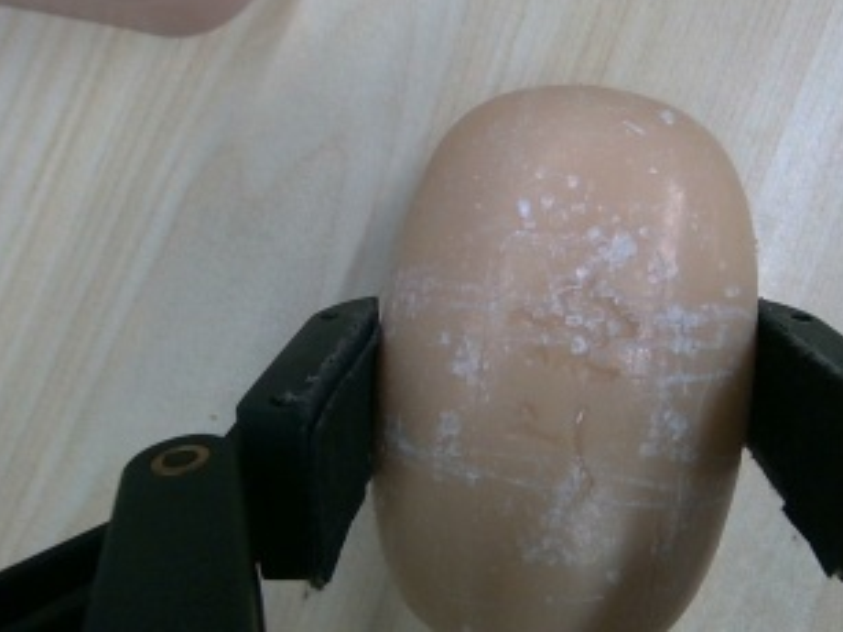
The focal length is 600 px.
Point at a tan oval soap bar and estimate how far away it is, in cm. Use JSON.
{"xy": [569, 344], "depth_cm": 7.5}
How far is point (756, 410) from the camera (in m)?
0.090
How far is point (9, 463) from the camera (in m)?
0.125
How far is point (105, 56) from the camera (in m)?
0.127
